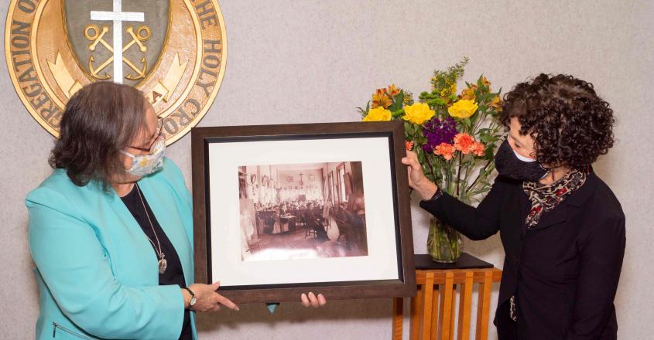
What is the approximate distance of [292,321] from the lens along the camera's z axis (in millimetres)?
2795

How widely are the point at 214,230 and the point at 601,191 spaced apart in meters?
1.23

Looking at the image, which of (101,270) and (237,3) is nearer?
(101,270)

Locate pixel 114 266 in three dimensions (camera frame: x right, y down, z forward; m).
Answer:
(-0.64, 0.29, 1.58)

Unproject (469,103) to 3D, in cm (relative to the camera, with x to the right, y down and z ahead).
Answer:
(55, -26, 204)

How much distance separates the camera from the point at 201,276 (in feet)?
5.67

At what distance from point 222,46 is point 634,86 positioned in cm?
221

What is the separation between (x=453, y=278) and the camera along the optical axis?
2.17 m

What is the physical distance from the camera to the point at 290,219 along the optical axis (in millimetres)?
1831

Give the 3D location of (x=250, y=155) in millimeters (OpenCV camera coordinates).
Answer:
(-264, -49, 1822)

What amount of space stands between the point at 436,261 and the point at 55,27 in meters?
2.05

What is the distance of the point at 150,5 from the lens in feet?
8.24

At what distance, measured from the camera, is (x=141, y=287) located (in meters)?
1.60

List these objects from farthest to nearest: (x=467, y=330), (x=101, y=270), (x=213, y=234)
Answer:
(x=467, y=330), (x=213, y=234), (x=101, y=270)

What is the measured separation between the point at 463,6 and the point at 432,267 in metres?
1.37

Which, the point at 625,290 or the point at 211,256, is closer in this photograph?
the point at 211,256

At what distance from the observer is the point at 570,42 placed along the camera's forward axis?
9.19 feet

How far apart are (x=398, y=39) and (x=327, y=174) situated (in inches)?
45.2

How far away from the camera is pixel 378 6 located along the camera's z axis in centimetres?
266

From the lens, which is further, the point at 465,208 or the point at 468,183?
the point at 468,183

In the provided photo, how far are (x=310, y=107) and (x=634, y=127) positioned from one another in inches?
70.3

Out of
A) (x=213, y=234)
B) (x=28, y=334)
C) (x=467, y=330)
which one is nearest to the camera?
(x=213, y=234)

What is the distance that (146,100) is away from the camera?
1.68m
